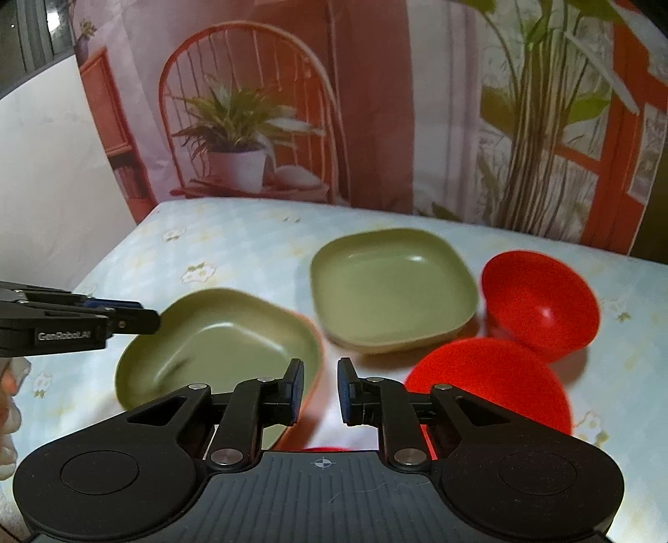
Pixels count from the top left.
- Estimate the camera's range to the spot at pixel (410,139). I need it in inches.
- The camera is 15.8 in from the spot at pixel (410,139).
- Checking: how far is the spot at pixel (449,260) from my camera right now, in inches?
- 11.5 in from the camera.
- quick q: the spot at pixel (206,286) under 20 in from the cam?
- yes
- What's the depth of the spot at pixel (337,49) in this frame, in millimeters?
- 338 mm, roughly.
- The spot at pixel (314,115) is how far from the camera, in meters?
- That's 0.431 m.
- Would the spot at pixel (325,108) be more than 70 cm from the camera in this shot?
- no
